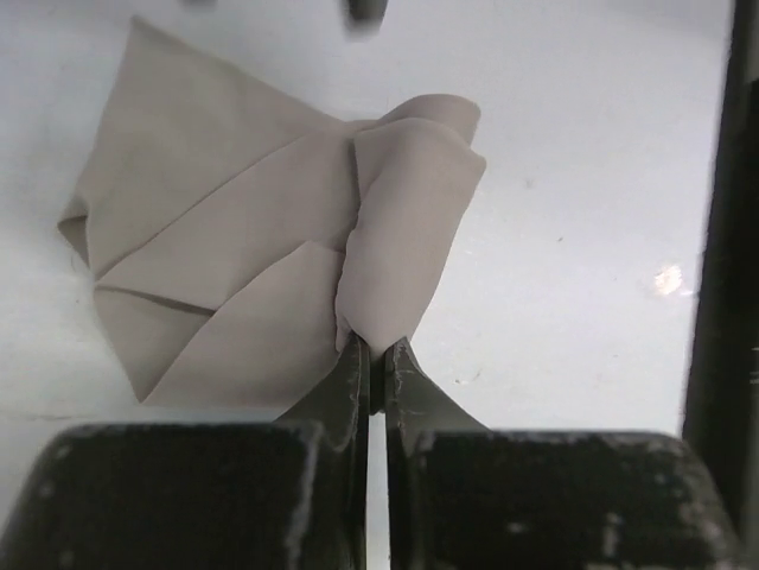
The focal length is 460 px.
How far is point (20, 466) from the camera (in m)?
0.128
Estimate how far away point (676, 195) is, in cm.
19.5
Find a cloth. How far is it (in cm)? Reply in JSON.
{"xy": [249, 226], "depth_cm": 14.7}
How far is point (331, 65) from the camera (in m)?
0.158
